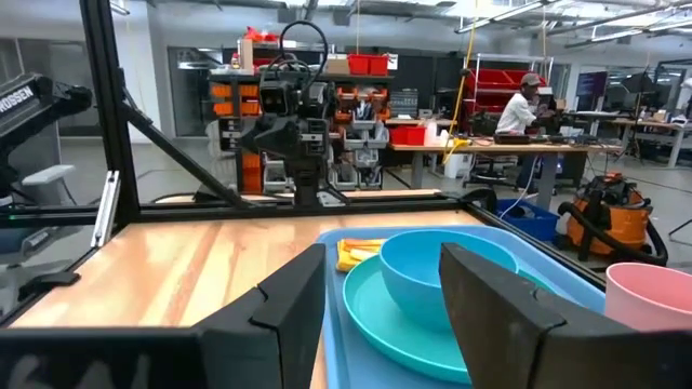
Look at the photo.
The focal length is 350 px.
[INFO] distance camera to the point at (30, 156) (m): 1.73
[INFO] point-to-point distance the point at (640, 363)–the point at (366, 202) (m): 0.78
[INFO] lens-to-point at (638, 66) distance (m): 5.50
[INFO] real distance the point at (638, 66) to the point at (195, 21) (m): 6.89
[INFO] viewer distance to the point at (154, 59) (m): 4.98
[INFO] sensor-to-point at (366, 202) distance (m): 0.83
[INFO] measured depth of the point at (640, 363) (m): 0.04
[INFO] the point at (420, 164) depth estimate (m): 2.80
